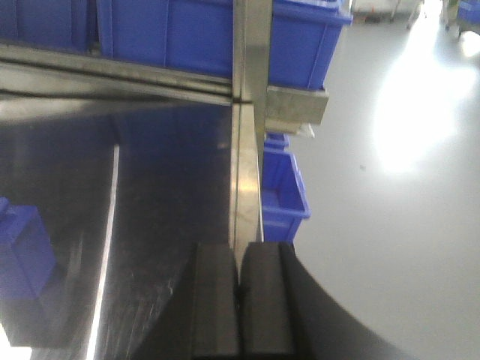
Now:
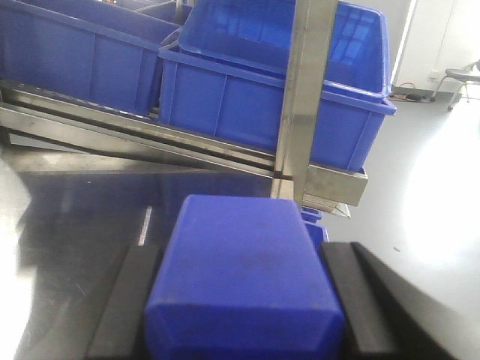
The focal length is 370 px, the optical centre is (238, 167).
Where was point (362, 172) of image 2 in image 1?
[323, 90]
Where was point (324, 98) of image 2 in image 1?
[277, 14]
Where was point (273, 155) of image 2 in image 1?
[229, 82]
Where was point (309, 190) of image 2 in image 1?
[271, 114]
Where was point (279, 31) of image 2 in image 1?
out of view
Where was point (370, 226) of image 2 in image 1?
[337, 151]
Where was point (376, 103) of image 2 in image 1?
[331, 15]
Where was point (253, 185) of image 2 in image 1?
[212, 115]
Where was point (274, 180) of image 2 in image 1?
[233, 106]
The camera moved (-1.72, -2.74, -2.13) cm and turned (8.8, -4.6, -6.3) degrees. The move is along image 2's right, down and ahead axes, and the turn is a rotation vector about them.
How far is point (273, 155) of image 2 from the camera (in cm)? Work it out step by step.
In image 1: (229, 82)
Lens distortion: small
Corrected for the turn = (229, 82) rotated by (-8.8, 4.6, 6.3) degrees = (265, 141)
Disparity in y = 141 - 155 = -14 px
Pixels from centre = 141 - 167 = -26 px
Depth = (focal length * move down - pixels from centre * move ahead) / disparity = (370 * (-2.74) - (-26) * (-2.13)) / (-14) = (-1013.8 - 55.38) / (-14) = -1069.18 / (-14) = 76.4 cm
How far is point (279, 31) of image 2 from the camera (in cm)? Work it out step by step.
In image 1: out of view, so can't triangulate
Estimated depth: about 99.1 cm
